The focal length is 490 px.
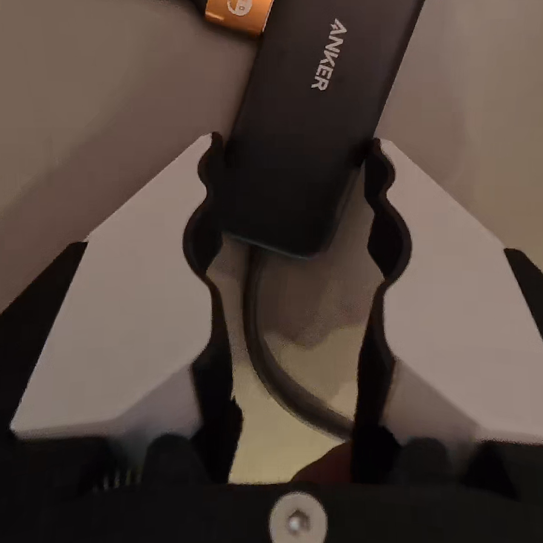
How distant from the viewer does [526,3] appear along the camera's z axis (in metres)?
0.130

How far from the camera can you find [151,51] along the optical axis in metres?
0.142

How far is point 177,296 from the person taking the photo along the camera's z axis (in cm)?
8.4

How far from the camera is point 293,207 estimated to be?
0.474ft

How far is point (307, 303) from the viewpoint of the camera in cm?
16.8

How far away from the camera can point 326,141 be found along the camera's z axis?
0.449 feet

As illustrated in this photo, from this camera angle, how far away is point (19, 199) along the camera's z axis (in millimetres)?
161

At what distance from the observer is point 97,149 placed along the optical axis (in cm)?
15.4

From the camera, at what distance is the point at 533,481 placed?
0.200 feet
